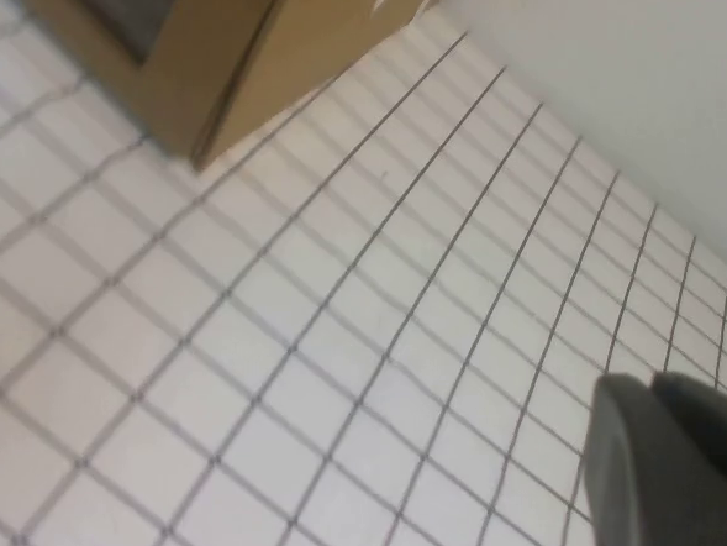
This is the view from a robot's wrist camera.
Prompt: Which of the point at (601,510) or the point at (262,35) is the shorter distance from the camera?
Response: the point at (601,510)

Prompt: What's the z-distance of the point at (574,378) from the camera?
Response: about 0.519 m

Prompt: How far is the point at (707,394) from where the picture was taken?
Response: about 0.105 m

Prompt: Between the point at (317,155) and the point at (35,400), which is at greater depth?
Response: the point at (317,155)

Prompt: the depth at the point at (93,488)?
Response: about 0.334 m

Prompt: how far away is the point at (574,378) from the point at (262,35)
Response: about 0.309 m

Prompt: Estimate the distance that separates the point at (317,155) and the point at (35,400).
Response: about 0.253 m

